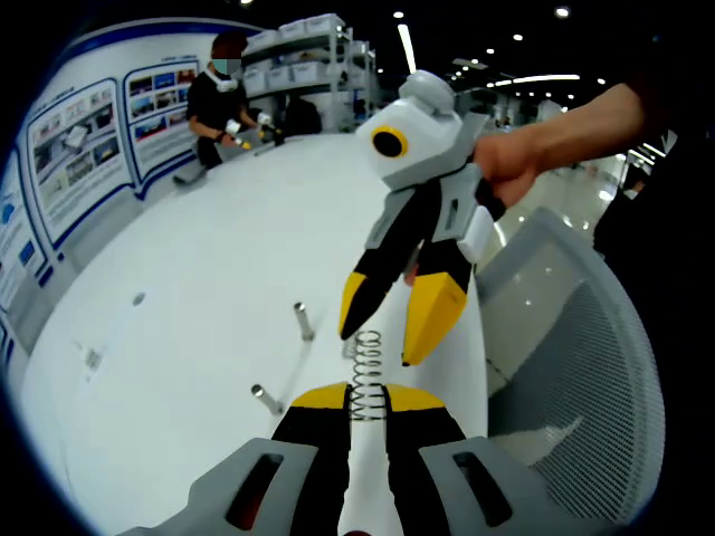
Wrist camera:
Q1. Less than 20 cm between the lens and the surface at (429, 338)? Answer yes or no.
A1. Yes

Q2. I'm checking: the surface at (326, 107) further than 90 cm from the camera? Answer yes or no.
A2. Yes

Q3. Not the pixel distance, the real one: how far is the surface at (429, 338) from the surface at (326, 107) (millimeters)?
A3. That's roughly 2558 mm.

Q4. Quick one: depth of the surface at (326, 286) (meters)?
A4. Looks like 0.347 m.

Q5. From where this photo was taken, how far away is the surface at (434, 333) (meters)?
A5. Estimated at 0.117 m.

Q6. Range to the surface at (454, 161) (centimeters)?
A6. It's about 13.9 cm away.

